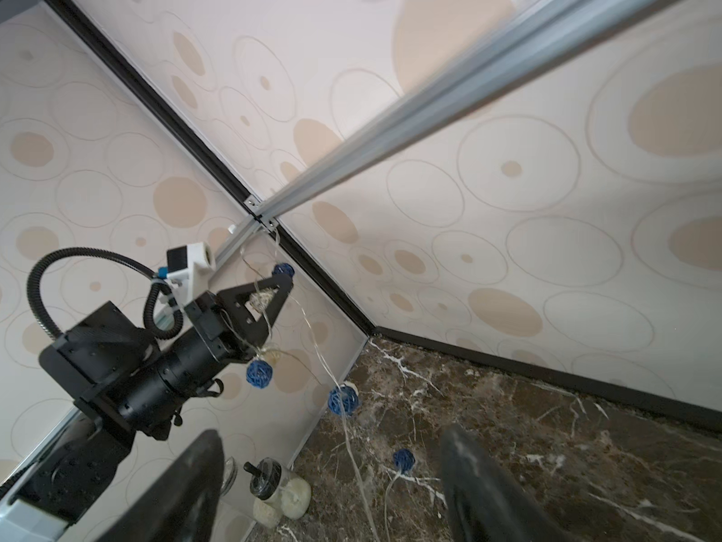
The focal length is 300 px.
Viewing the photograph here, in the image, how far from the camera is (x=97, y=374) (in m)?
0.256

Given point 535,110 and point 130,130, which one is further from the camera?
point 130,130

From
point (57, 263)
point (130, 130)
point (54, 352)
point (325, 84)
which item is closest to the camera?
point (54, 352)

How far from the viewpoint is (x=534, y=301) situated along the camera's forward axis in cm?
43.2

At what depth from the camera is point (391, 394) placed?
645 mm

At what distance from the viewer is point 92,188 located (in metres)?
0.536

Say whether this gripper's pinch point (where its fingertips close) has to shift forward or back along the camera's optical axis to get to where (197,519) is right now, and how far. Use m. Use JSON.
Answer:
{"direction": "back", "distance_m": 0.021}

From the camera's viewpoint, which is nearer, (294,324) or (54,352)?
(54,352)

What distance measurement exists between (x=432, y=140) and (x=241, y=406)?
669mm

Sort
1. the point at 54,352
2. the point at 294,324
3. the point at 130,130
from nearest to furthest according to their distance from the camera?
the point at 54,352, the point at 130,130, the point at 294,324

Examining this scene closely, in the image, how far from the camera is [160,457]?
0.598 m

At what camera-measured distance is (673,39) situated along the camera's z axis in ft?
0.625

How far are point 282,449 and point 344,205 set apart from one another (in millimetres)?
602

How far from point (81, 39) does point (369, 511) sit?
0.958 meters

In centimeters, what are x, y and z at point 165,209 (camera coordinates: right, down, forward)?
(-42.1, -12.3, 61.0)

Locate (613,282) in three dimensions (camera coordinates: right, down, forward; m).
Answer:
(0.258, 0.011, 0.342)

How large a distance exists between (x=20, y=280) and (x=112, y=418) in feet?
1.429

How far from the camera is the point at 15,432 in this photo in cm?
46.9

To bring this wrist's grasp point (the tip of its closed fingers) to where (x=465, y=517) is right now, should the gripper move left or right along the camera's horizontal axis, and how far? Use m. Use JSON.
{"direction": "right", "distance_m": 0.036}

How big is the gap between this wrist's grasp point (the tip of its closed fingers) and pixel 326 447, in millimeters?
648

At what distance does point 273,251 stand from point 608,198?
635mm

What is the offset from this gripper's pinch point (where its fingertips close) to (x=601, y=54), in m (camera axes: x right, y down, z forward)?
(0.162, -0.179, 0.115)

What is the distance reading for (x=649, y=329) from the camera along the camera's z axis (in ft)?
1.183

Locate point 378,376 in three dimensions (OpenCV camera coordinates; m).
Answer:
(0.037, 0.224, 0.703)

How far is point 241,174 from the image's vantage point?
2.129 feet

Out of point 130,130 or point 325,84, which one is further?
point 130,130

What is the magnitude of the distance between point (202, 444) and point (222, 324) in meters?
0.235
